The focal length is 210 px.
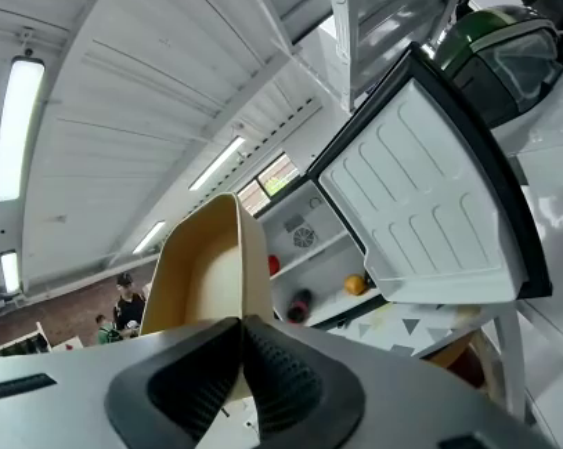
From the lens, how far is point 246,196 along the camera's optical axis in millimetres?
4457

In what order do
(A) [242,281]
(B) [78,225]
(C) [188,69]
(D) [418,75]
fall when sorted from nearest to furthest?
(A) [242,281], (D) [418,75], (C) [188,69], (B) [78,225]

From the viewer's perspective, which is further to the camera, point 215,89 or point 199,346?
point 215,89

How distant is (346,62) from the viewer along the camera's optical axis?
490 millimetres

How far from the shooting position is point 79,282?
2.920 m

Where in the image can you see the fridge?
(314,261)

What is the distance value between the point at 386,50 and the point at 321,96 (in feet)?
11.413

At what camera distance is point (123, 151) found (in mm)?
1823

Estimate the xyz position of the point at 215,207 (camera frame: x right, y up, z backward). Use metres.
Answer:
(-0.058, 0.014, -0.175)

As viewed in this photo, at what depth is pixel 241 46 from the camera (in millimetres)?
1683

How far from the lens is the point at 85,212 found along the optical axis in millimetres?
2097

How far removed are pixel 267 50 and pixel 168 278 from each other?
2.705 m

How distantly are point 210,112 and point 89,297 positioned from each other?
4423 millimetres

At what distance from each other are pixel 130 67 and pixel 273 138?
3114 millimetres

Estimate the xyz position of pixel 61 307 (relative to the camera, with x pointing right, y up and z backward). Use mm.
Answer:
(-4205, -1756, -2602)

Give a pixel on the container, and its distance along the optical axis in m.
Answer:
[202, 267], 0.188 m

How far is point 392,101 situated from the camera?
300mm

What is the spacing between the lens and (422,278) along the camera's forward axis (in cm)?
45.3

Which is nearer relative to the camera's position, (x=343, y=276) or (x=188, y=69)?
(x=343, y=276)
